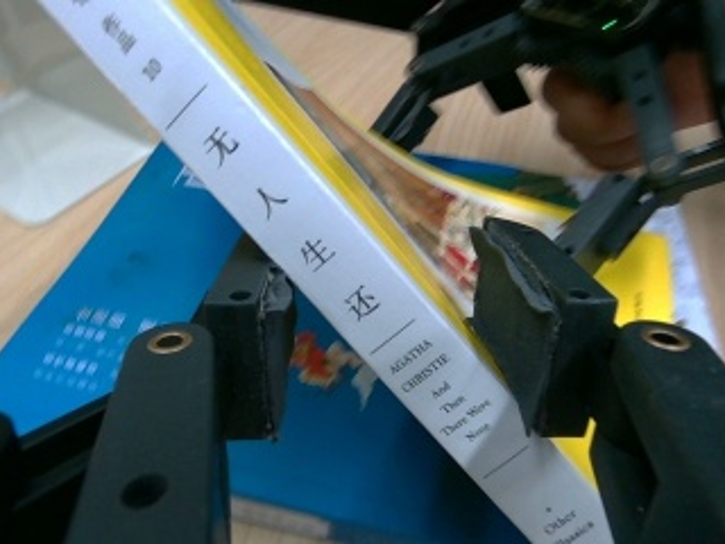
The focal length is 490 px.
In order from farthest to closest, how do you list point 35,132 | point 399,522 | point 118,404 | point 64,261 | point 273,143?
point 35,132 > point 64,261 > point 399,522 > point 273,143 > point 118,404

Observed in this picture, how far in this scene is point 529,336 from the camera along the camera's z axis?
3.31 inches

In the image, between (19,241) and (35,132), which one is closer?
(19,241)

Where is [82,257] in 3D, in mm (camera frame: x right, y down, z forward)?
(-109, -6, 189)

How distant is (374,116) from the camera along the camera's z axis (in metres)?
0.332

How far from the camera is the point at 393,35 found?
41.8 cm

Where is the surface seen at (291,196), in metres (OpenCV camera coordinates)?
(-0.012, -0.013, 0.086)

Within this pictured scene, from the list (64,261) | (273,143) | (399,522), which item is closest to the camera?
(273,143)

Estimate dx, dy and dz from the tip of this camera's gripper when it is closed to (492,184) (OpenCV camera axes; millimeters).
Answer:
(52, -42, 115)

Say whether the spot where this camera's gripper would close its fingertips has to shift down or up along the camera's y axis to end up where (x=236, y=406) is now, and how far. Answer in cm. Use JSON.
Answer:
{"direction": "down", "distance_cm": 2.0}

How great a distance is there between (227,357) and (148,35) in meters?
0.057

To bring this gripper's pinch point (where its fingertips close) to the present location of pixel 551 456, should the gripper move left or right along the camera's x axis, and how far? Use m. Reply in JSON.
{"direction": "right", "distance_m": 0.028}

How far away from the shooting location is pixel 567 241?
0.152 m

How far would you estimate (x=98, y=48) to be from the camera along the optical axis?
0.280ft

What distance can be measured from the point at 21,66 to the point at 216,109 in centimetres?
32.1

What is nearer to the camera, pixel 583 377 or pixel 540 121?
pixel 583 377

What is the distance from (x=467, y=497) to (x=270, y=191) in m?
0.105

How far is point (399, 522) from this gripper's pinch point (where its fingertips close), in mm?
70

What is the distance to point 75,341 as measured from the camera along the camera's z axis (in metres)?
0.166

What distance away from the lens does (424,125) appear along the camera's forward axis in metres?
0.217

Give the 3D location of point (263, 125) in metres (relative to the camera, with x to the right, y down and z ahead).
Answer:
(-0.017, -0.025, 0.084)

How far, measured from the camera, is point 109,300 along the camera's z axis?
177 millimetres

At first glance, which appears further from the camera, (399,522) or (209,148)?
(399,522)

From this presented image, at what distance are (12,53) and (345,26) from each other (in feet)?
0.820

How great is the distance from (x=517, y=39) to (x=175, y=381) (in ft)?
0.606

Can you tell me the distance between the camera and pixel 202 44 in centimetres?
8.3

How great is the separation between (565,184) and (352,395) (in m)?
0.144
